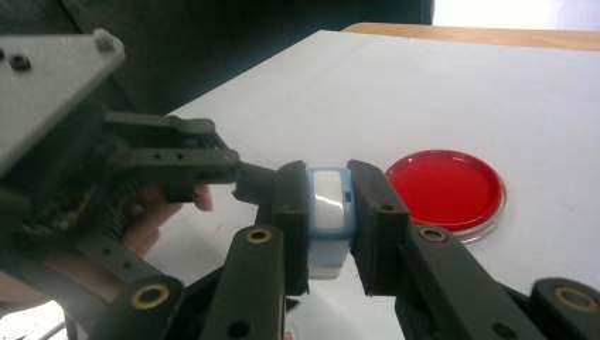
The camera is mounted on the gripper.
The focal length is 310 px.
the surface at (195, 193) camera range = 16.8 centimeters.
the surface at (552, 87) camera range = 27.9 centimeters.
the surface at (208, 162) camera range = 14.0 centimeters.
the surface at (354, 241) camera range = 8.6 centimeters.
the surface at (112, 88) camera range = 105.3 centimeters.
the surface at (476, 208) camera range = 19.1 centimeters.
